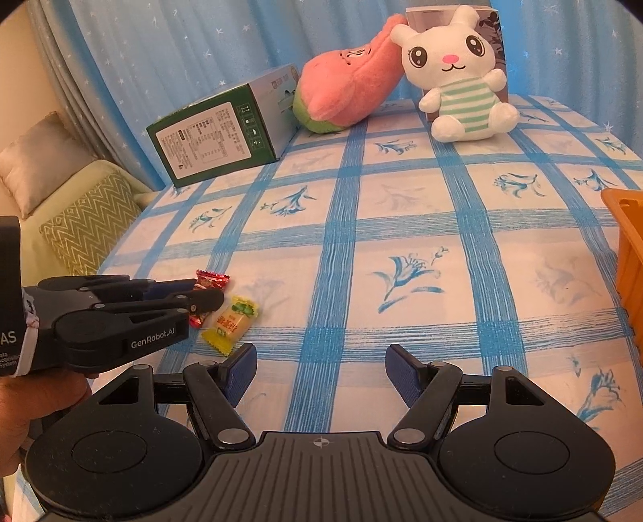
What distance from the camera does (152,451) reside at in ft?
0.15

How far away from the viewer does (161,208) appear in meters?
0.44

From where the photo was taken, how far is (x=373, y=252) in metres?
0.24

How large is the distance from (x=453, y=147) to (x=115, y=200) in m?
1.15

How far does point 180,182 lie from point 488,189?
0.47 m

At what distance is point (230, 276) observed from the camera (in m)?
0.27

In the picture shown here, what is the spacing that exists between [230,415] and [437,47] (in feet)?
1.31

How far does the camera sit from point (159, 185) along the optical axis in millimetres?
1195

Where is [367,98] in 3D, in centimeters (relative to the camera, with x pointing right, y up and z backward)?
(7.1, 27.3, -39.7)

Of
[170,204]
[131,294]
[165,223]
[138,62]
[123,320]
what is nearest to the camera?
[123,320]

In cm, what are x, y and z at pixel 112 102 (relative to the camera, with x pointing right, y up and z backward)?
(-86.9, 73.5, -87.2)

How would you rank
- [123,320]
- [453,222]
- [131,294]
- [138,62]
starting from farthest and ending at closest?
[138,62] > [453,222] > [131,294] > [123,320]

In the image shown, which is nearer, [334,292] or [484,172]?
[334,292]

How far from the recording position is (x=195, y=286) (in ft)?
0.79

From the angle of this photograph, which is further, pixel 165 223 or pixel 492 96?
pixel 165 223

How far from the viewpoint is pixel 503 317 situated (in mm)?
169

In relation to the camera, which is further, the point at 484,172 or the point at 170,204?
the point at 170,204

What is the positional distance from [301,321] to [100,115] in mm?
1380

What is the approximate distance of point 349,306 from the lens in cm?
21.2

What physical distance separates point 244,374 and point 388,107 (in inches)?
21.63

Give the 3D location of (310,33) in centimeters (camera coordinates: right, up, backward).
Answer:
(-2.4, 58.0, -53.7)

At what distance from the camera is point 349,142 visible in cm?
40.4

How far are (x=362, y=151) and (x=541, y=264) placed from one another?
27.1 cm
